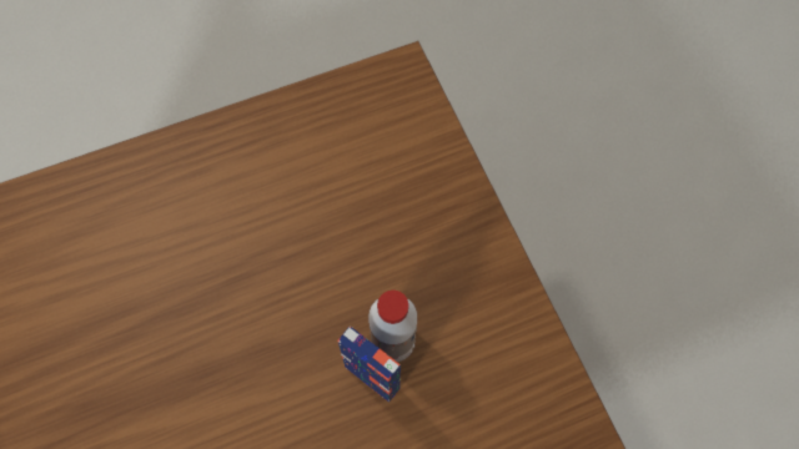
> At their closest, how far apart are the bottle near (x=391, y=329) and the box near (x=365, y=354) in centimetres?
1.3
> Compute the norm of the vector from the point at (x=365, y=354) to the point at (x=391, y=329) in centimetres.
3.7
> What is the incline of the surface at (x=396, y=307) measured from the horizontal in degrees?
0
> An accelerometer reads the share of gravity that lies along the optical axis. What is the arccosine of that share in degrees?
23
